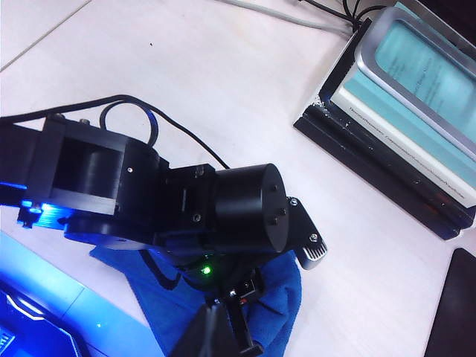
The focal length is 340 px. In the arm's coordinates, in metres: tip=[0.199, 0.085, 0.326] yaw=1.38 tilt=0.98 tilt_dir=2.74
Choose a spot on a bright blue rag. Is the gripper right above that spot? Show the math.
Bright blue rag: at (169, 310)
Where the gripper would land: (149, 314)
Error right in the picture ≈ 0.020 m
Error up in the picture ≈ 0.004 m
Picture right, in the arm's axes = (cos(yaw), sin(yaw)) = (cos(1.38), sin(1.38)) = (0.190, 0.982)
Picture up, in the arm's axes = (-sin(yaw), cos(yaw)) = (-0.982, 0.190)
Move = error right × picture right + error up × picture up = 0.020 × (0.190, 0.982) + 0.004 × (-0.982, 0.190) = (0.000, 0.020) m
New position = tip + move = (0.199, 0.085) + (0.000, 0.020) = (0.199, 0.105) m
Distance to move = √(0.000² + 0.020²) = 0.02000 m
Lined up (within 0.02 m)? 0.02000 ≥ 0.02, so no
